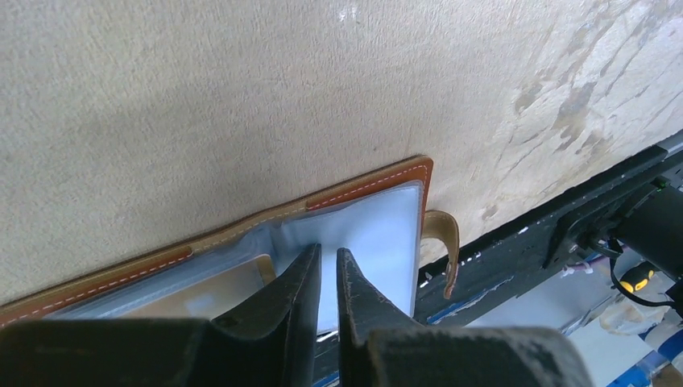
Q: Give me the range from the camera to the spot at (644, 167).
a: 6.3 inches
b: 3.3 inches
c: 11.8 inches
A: c
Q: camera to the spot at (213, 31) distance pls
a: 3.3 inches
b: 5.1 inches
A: a
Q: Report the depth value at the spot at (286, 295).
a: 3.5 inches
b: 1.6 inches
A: a
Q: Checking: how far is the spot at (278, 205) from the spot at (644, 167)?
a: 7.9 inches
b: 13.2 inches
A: b
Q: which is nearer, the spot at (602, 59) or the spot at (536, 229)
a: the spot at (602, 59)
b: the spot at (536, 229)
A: a
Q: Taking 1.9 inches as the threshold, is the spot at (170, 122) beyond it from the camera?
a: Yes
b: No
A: a
